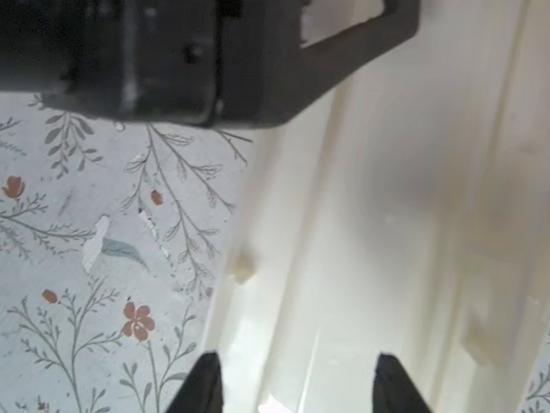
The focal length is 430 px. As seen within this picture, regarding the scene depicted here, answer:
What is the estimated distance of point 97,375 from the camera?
0.853ft

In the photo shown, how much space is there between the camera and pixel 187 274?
25.0 centimetres

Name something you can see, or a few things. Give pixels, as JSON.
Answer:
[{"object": "glossy white plastic wrap roll", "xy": [308, 307]}]

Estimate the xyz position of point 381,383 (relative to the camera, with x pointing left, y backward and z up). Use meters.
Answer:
(-0.022, -0.093, -0.033)

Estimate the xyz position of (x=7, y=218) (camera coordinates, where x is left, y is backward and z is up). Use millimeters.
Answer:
(150, -253, -4)

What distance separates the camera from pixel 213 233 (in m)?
0.246

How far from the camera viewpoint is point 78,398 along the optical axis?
26.2 centimetres

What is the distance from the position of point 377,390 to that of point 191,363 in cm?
17.7

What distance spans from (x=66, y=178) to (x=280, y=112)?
0.198m

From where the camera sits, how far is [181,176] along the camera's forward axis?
0.244 meters

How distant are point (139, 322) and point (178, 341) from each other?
0.024 meters

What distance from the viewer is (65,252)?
253 mm

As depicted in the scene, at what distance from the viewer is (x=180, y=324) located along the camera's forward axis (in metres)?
0.253

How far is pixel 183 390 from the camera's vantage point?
0.289 feet

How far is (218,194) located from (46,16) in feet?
0.561
